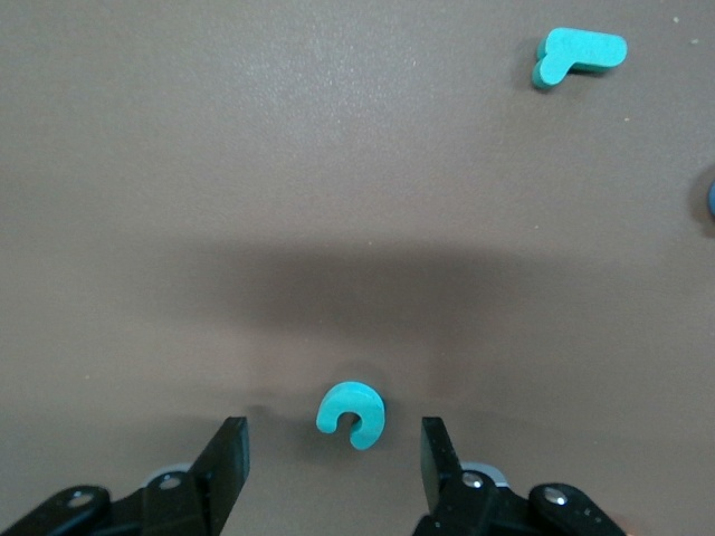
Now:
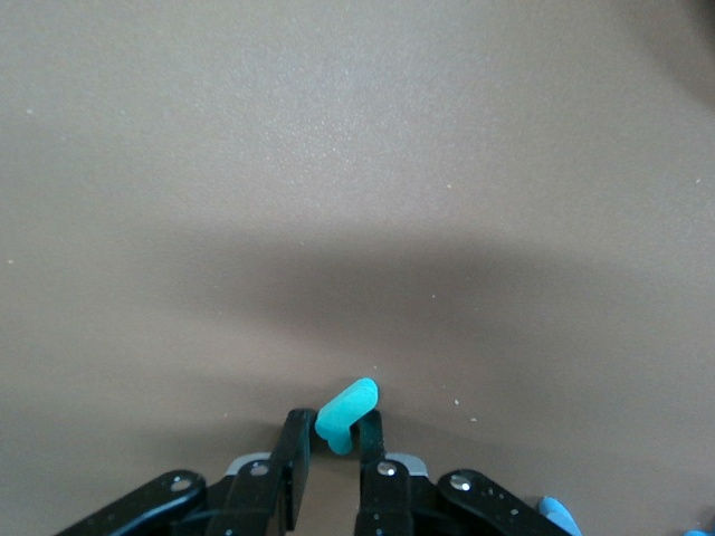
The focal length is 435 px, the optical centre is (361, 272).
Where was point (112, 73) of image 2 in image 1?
out of view
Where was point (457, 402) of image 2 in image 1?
[677, 19]
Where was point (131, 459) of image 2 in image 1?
[304, 132]
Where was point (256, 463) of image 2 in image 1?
on the gripper
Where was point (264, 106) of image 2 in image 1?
out of view
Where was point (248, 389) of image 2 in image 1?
[438, 25]
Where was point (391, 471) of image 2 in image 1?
on the gripper
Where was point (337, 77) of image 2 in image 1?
out of view
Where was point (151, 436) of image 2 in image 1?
[327, 99]
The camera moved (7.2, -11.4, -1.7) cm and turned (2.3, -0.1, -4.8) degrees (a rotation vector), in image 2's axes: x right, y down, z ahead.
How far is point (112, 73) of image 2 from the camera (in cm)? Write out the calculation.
Match in image 1: out of view, so can't triangulate
Estimated depth ≈ 14.0 cm
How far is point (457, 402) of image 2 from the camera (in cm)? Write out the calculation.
Match in image 1: (677, 19)
Lens distortion: small
Corrected for the turn = (677, 19) rotated by (-2.3, 0.1, 4.8) degrees = (691, 68)
Parallax in y = 68 − 402 = -334 px
Pixels from centre = 68 − 272 = -204 px
Depth = (focal length × move down − pixels from centre × move ahead) / parallax = (435 × (-11.4) − (-204) × (-1.7)) / (-334) = (-4959 − 346.8) / (-334) = -5305.8 / (-334) = 15.9 cm
